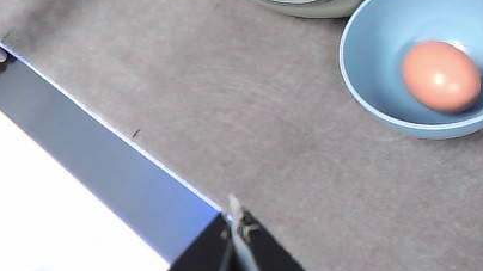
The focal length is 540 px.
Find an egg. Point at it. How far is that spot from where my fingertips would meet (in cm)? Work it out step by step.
Where the fingertips would meet: at (235, 224), depth ≈ 13.4 cm
Egg: at (442, 74), depth ≈ 35.3 cm
Forward = object depth - fingertip depth = 35.3 - 13.4 = 21.9 cm
Right of the fingertips ≈ 13.5 cm
Down from the fingertips ≈ -5.6 cm
Total distance = sqrt(forward^2 + right^2 + down^2) = sqrt(21.9^2 + 13.5^2 + (-5.6)^2) = 26.3 cm
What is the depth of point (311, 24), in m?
0.451
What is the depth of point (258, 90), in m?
0.439
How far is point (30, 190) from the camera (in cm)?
47.2
